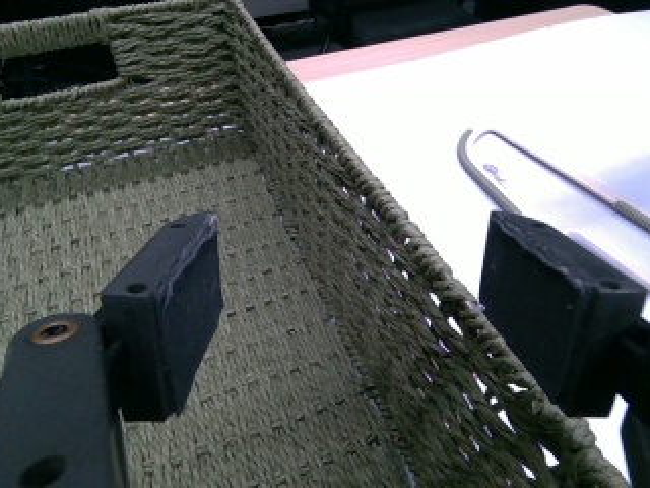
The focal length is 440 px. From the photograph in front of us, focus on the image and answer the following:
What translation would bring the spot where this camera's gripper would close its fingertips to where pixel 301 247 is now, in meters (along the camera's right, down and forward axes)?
(-0.020, 0.007, 0.188)

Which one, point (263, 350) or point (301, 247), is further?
point (301, 247)

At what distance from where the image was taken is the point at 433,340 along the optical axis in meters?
0.15

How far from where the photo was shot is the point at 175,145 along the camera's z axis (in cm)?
37.5

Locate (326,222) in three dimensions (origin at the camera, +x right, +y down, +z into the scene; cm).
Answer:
(0.1, -1.1, 23.1)

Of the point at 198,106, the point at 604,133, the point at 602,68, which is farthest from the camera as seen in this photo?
the point at 602,68

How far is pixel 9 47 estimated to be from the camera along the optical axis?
287 millimetres

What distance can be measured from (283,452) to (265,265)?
118 millimetres

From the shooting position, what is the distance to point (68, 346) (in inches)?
2.59

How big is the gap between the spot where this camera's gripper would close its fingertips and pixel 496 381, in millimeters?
63

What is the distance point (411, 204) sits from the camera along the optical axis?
340 millimetres

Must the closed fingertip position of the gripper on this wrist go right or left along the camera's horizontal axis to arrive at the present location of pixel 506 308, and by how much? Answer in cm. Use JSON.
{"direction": "right", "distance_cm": 3.5}

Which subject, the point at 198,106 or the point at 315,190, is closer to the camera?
the point at 315,190

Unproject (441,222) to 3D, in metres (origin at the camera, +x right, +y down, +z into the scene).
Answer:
(0.086, -0.016, 0.327)

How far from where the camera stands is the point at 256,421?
0.22 metres

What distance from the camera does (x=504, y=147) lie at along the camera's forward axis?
1.286 ft

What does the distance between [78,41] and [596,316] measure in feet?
1.14

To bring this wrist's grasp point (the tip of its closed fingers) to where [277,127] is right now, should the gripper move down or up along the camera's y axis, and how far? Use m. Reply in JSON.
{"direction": "up", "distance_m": 0.068}

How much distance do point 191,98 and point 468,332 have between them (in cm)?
30.5

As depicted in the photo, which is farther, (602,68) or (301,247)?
(602,68)

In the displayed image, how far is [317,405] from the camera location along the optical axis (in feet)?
0.74

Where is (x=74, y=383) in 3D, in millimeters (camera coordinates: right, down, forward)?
(-34, 19, 59)

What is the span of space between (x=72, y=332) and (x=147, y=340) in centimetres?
1.1

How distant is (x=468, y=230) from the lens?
320 mm

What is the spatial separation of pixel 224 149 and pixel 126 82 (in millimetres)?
88

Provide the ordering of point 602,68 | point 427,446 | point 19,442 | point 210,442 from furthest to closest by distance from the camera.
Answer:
point 602,68 → point 210,442 → point 427,446 → point 19,442

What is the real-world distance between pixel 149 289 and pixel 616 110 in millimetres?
507
